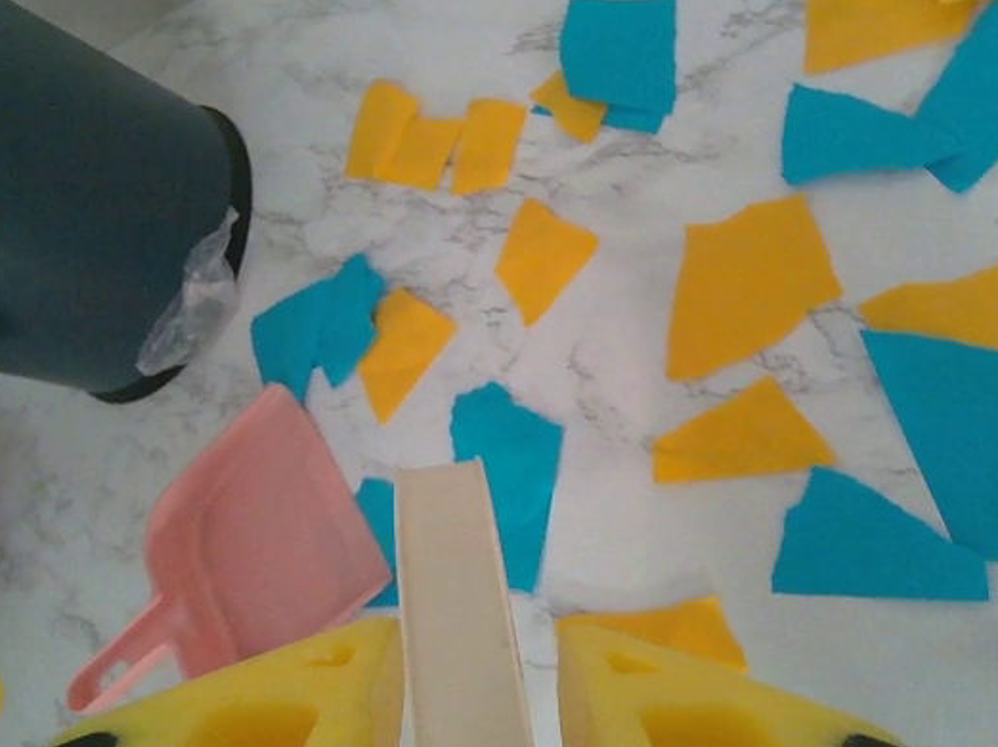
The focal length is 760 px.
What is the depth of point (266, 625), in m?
0.412
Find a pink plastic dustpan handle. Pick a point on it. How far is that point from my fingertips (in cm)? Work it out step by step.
Where the fingertips would meet: at (482, 657), depth ≈ 9.3 cm
Pink plastic dustpan handle: at (144, 642), depth ≈ 41.9 cm
Ahead = object depth − fingertip depth = 41.9 − 9.3 = 32.6 cm
Right of the fingertips ≈ -18.7 cm
Down from the fingertips ≈ 11.9 cm
Distance = √(ahead² + right² + down²) = √(32.6² + (-18.7)² + 11.9²) = 39.4 cm
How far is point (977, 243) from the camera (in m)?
0.258
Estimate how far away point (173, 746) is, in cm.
6.2
